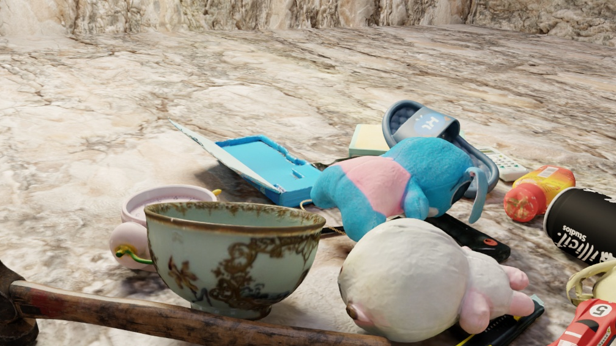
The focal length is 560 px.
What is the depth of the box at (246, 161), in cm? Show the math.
Edge pixels: (171, 120), (306, 200)
Physical size parallel to the image plane ~ 22.9 cm
Apparent size = sqrt((306 - 171)**2 + (200 - 120)**2) = 157 px
Depth = focal length * physical size / apparent size = 560 * 22.9 / 157 = 81.7 cm
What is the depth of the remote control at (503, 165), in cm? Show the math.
Edge pixels: (478, 148), (522, 176)
Physical size parallel to the image plane ~ 8.6 cm
Apparent size = sqrt((522 - 478)**2 + (176 - 148)**2) = 52 px
Depth = focal length * physical size / apparent size = 560 * 8.6 / 52 = 92.6 cm
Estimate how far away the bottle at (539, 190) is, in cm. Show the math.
Edge pixels: (509, 217), (563, 167)
Physical size parallel to the image plane ~ 10.3 cm
Apparent size = sqrt((563 - 509)**2 + (217 - 167)**2) = 74 px
Depth = focal length * physical size / apparent size = 560 * 10.3 / 74 = 77.9 cm
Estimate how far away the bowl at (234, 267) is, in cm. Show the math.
Edge pixels: (144, 208), (325, 223)
Physical size parallel to the image plane ~ 16.6 cm
Apparent size = sqrt((325 - 144)**2 + (223 - 208)**2) = 182 px
Depth = focal length * physical size / apparent size = 560 * 16.6 / 182 = 51.1 cm
